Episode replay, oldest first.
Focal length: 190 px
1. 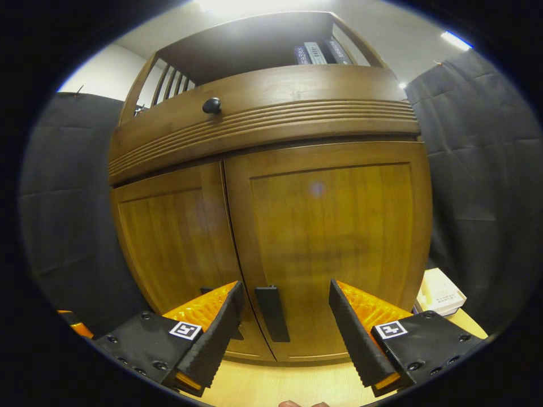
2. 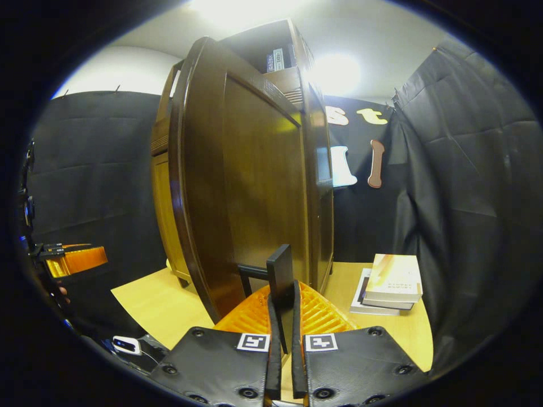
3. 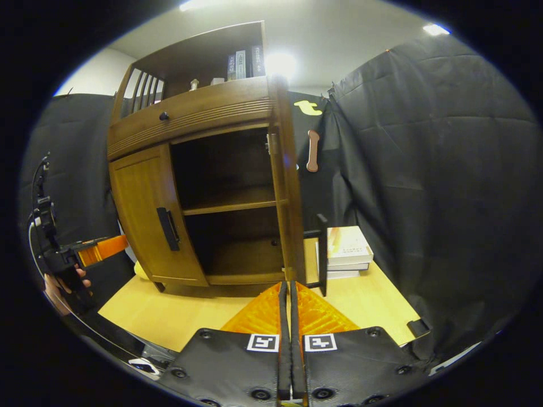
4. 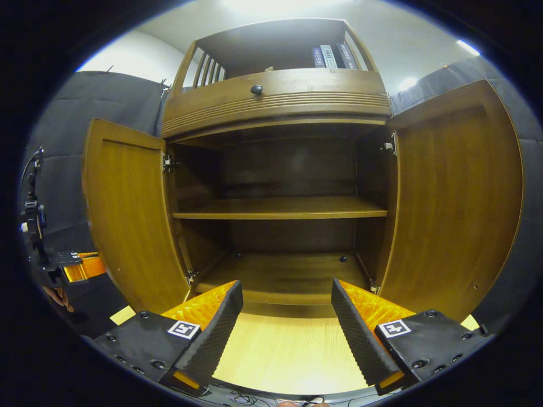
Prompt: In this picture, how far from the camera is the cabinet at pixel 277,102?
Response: It's 34.9 cm away.

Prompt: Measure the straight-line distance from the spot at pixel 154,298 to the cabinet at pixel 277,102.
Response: That's roughly 63.1 cm.

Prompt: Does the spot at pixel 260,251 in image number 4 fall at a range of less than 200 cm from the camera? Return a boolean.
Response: True

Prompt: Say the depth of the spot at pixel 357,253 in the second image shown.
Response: It's 96.1 cm away.

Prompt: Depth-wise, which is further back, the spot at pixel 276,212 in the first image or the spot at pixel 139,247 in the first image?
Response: Probably the spot at pixel 139,247 in the first image.

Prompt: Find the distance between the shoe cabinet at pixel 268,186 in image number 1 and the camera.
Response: Around 22.3 cm.

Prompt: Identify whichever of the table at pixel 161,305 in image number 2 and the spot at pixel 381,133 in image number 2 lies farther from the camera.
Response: My answer is the spot at pixel 381,133 in image number 2.

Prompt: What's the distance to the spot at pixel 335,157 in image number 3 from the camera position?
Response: I'd estimate 121.6 cm.

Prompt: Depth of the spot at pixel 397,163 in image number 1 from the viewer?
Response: That's 18.6 cm.

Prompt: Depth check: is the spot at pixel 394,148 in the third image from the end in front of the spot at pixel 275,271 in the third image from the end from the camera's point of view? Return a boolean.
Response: False

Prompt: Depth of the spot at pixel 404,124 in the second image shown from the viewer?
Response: I'd estimate 87.5 cm.

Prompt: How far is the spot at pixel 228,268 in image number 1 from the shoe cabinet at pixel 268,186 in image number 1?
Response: It's about 14.6 cm.

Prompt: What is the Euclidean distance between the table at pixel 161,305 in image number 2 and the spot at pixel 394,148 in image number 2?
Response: 155.7 cm

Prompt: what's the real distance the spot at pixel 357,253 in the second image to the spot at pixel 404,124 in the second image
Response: 104.4 cm or so.

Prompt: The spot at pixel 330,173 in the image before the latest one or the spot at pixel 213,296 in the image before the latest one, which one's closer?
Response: The nearer one is the spot at pixel 213,296 in the image before the latest one.

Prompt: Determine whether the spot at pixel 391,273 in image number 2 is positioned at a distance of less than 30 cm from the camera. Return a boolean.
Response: False

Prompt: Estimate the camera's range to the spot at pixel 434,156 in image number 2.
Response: 61.9 cm or so.

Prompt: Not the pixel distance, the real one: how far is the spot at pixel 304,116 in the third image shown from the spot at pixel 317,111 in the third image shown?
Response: About 15.5 cm.

